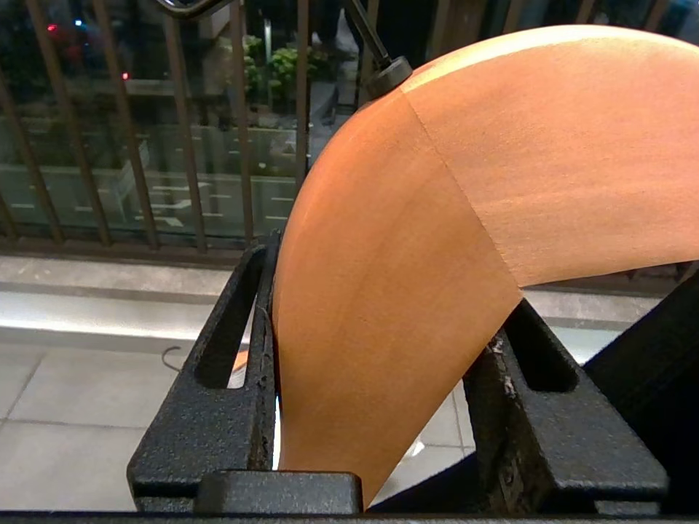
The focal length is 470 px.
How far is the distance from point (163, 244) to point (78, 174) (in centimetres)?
26.2

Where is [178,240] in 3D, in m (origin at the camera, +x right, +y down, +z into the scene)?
(-0.454, -0.058, 1.236)

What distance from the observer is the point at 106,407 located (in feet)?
3.98

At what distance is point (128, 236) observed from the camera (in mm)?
1230

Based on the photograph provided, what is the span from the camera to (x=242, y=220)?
1199 millimetres

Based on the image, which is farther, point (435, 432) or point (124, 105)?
point (435, 432)

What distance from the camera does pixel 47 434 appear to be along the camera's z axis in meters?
1.14

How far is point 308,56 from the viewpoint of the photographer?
0.92m

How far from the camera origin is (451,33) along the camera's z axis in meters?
0.87

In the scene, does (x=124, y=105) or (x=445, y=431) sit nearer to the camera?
(x=124, y=105)

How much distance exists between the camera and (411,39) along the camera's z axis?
2.997 feet

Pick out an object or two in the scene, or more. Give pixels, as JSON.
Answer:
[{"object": "wooden hanger", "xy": [515, 169]}]

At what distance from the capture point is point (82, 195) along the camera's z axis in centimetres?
114.4

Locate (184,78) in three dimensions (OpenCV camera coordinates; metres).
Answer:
(-0.336, -0.375, 0.945)

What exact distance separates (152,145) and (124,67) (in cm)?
17.6

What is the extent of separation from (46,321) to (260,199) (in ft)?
2.36

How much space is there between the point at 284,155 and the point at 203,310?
0.49 metres
